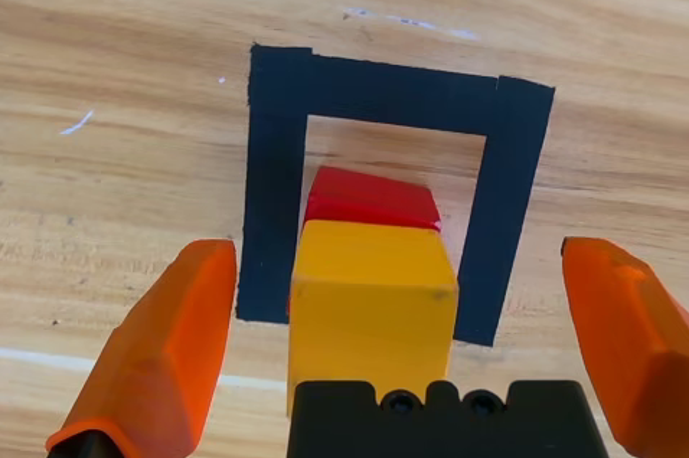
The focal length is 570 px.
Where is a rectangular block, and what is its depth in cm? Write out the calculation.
Position in the image: (372, 285)
Edges: (290, 312), (454, 316)
Apparent size = √((454 − 290)² + (316 − 312)²) = 164 px
Real size ≈ 3.8 cm
Distance from the camera = focal length × real size ÷ apparent size = 570 × 3.8 ÷ 164 = 13.2 cm
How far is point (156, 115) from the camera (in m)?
0.194
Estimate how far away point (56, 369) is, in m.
0.229
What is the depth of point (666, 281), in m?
0.217
